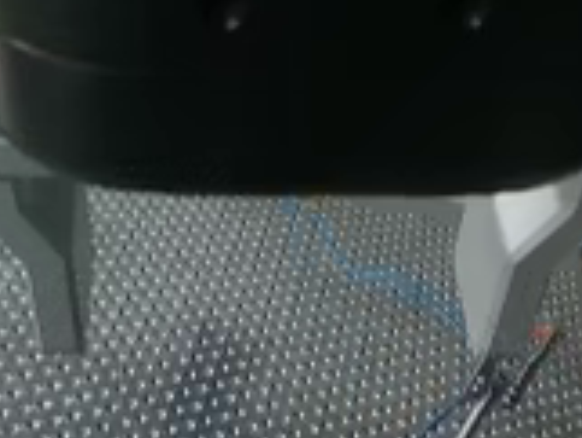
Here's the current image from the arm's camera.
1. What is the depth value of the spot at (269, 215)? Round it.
96cm
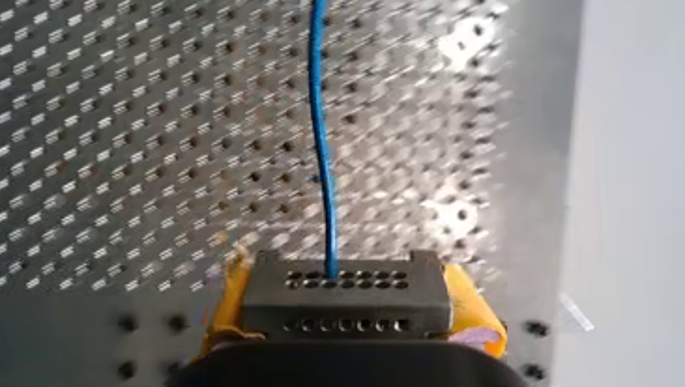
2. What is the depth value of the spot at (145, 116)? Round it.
35cm
